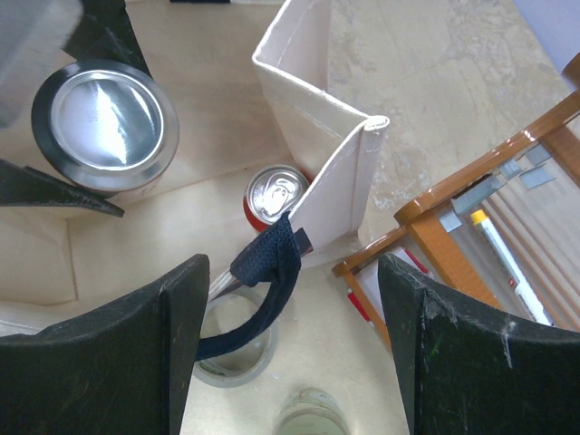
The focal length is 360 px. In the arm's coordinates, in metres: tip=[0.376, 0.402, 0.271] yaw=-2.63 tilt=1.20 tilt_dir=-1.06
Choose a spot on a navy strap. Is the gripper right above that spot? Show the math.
Navy strap: pixel (267, 273)
Going straight down, the gripper lands at: (294, 272)
Error right in the image ~ -0.013 m
Error up in the image ~ -0.001 m
Image right, in the arm's axes = (cos(yaw), sin(yaw)) = (cos(-2.63), sin(-2.63)) = (-0.872, -0.490)
Image up, in the arm's axes = (-sin(yaw), cos(yaw)) = (0.490, -0.872)
Move = error right * image right + error up * image up = -0.013 * (-0.872, -0.490) + (-0.001) * (0.490, -0.872) = (0.011, 0.007) m
Goal = tip + move = (0.376, 0.402) + (0.011, 0.007) = (0.387, 0.409) m
Distance to move = sqrt(0.011**2 + 0.007**2) = 0.013 m
Lined up (within 0.02 m)? 0.013 < 0.02, so yes
